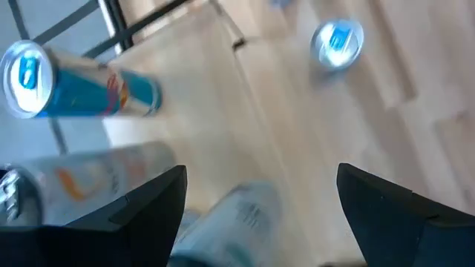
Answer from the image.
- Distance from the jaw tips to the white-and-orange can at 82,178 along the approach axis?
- 0.052 m
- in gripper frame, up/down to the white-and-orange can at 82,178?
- down 0.031 m
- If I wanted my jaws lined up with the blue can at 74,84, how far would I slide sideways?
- left 0.134 m
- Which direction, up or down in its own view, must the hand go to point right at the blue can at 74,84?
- up
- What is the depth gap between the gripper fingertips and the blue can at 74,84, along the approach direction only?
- 0.085 m
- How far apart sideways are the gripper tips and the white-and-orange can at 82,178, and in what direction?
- left 0.122 m
